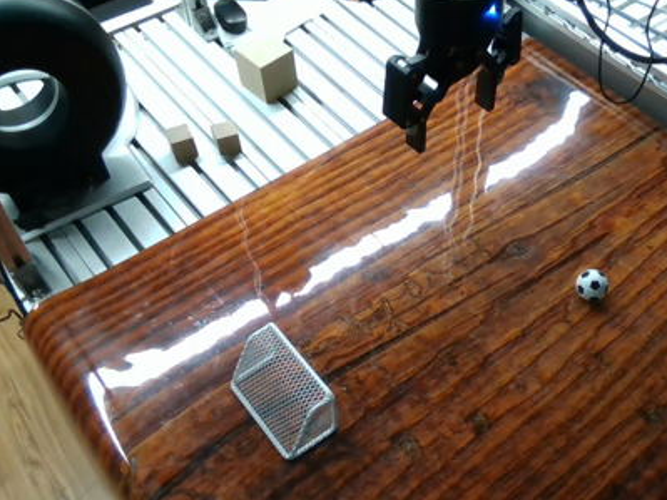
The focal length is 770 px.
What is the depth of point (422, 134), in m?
0.703
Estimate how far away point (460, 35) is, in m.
0.624
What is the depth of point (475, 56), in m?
0.681
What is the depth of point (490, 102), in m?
0.750
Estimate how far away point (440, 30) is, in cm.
62.5
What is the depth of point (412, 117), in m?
0.684
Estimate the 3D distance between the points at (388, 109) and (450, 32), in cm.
9.0
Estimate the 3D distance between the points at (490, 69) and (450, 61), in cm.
5.7
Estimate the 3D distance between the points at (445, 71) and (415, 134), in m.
0.067
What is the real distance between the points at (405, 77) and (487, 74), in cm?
12.6
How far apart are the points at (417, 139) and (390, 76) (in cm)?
7.6
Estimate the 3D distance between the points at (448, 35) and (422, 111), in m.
0.076
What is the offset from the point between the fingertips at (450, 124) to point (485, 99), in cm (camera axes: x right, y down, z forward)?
3.4, -2.6, 0.9
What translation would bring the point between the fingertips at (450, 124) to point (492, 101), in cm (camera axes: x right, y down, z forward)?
4.0, -2.3, 0.4
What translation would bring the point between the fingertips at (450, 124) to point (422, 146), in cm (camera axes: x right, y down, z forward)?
-2.7, 2.6, -3.0
